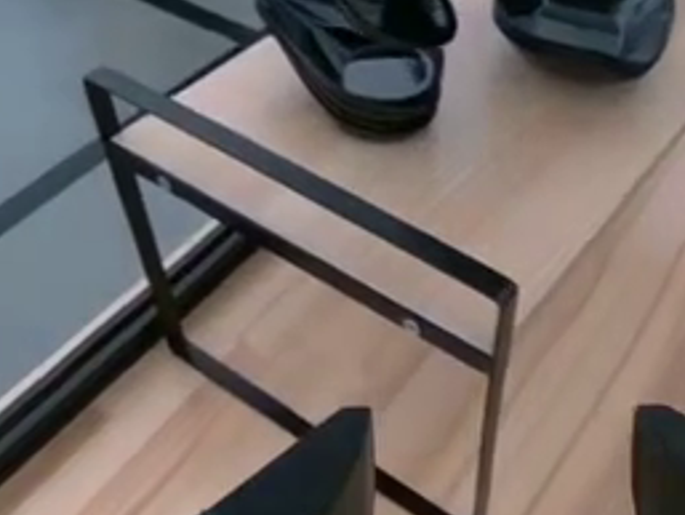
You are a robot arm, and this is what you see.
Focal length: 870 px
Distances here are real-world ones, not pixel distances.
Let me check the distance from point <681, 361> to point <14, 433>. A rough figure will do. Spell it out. fourteen inches
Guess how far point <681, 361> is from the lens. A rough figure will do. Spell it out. nineteen inches
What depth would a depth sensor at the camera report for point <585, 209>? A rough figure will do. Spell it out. fourteen inches
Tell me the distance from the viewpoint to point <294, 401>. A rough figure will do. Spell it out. eighteen inches
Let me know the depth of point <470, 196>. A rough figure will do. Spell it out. fourteen inches
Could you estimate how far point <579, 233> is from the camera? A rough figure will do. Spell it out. thirteen inches
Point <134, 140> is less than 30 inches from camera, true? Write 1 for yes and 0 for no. 1
